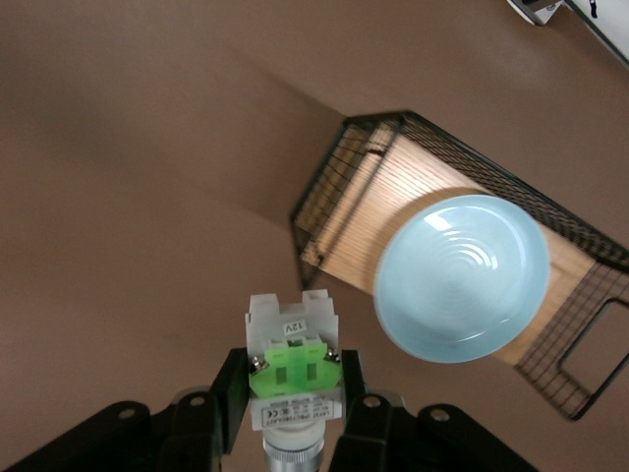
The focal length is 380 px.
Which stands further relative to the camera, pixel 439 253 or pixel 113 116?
pixel 113 116

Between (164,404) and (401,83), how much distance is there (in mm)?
593

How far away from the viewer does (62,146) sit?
18.88 inches

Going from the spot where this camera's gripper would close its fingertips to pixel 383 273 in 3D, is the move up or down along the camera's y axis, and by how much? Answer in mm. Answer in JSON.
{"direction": "up", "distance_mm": 28}

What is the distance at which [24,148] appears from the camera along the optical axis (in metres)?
0.477

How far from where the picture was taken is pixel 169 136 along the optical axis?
488 millimetres

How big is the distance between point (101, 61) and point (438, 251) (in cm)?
45.3

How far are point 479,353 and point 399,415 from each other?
346 mm

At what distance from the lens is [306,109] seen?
1.618 ft

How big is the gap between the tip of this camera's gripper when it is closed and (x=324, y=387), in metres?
0.019

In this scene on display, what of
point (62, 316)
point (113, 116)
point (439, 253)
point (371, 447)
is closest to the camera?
point (371, 447)

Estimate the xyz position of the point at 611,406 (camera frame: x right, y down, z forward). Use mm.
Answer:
(533, 301, 685)

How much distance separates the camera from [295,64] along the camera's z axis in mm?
477

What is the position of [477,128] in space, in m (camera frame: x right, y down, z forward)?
(0.219, -0.154, 0.520)

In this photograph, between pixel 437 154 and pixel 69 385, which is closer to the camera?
pixel 437 154

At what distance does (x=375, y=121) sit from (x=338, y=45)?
0.180 metres

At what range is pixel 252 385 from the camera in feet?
0.477

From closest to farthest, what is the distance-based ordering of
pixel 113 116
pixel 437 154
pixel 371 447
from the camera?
pixel 371 447 < pixel 437 154 < pixel 113 116

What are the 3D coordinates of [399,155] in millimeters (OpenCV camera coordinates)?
(79, -81, 367)

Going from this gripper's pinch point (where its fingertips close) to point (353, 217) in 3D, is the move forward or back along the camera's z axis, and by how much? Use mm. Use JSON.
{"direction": "forward", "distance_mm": 217}

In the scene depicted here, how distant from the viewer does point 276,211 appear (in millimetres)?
528

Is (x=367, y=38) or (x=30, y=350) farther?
(x=30, y=350)

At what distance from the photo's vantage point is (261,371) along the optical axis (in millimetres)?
144

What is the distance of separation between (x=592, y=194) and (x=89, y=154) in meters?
0.708

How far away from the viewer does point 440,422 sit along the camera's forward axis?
10.5cm

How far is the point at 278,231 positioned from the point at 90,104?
283 mm

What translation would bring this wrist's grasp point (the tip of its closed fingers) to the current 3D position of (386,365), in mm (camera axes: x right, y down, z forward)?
(122, 141, 453)
